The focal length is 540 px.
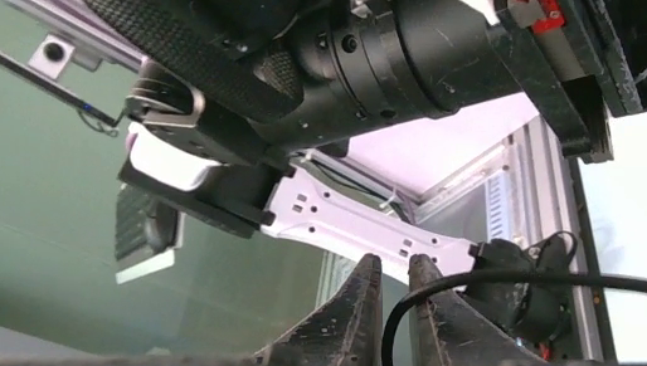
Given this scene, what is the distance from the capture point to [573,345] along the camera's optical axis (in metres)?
0.529

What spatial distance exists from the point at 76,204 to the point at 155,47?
1459 millimetres

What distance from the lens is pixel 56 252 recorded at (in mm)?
1655

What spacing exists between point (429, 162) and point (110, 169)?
879 mm

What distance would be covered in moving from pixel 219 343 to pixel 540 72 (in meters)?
2.002

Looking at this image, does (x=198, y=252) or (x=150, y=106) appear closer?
(x=150, y=106)

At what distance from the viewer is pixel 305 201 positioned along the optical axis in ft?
1.641

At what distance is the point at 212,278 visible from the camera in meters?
1.739

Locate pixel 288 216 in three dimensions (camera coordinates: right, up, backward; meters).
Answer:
(-0.029, -0.031, -0.494)

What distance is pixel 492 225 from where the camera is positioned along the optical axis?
2.384 feet

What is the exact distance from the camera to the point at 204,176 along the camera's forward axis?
1.485ft

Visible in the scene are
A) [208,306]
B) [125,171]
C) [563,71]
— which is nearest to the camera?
[563,71]

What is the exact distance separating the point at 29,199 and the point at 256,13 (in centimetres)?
151.7

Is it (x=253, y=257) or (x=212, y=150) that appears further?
(x=253, y=257)

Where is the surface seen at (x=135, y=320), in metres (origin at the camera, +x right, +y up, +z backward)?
(-0.626, -0.464, -1.910)

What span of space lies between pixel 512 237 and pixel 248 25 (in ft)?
1.935

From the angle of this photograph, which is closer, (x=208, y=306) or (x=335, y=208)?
(x=335, y=208)

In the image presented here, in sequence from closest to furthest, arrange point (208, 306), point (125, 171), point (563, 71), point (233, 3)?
point (563, 71) < point (233, 3) < point (125, 171) < point (208, 306)

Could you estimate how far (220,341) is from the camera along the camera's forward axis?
199.0 cm

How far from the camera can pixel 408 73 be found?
0.566 ft

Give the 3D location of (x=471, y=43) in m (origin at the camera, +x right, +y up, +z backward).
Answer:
(0.044, 0.042, -0.159)

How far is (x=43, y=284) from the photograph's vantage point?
1781mm

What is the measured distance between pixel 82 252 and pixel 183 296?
32.9 cm
